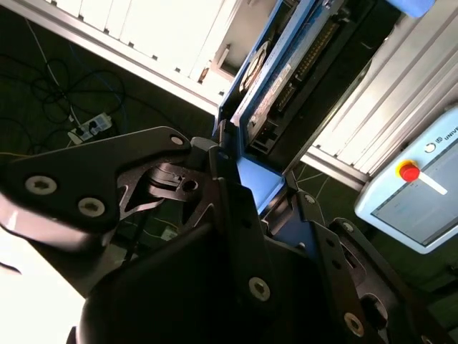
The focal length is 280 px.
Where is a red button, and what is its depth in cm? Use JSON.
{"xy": [409, 172], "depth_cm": 47.0}
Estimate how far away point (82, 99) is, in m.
1.338
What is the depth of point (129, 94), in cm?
132.3
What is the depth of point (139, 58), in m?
0.445
